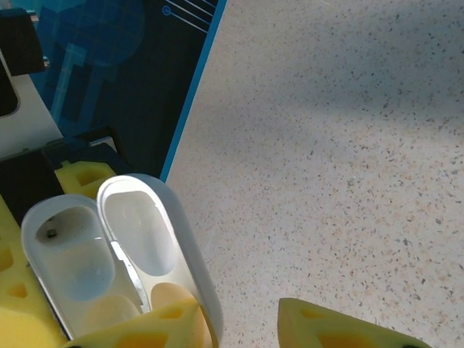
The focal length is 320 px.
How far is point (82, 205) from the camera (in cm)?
9.7
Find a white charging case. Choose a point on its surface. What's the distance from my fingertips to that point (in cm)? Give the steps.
Where the fingertips would meet: pixel (240, 312), depth ≈ 9.3 cm
White charging case: pixel (117, 257), depth ≈ 10.0 cm
Ahead = object depth - fingertip depth = 10.0 - 9.3 = 0.7 cm
Right of the fingertips ≈ -3.9 cm
Down from the fingertips ≈ -1.5 cm
Straight-line distance = √(ahead² + right² + down²) = √(0.7² + (-3.9)² + (-1.5)²) = 4.2 cm
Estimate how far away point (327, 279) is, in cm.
28.0
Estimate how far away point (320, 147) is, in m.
0.324
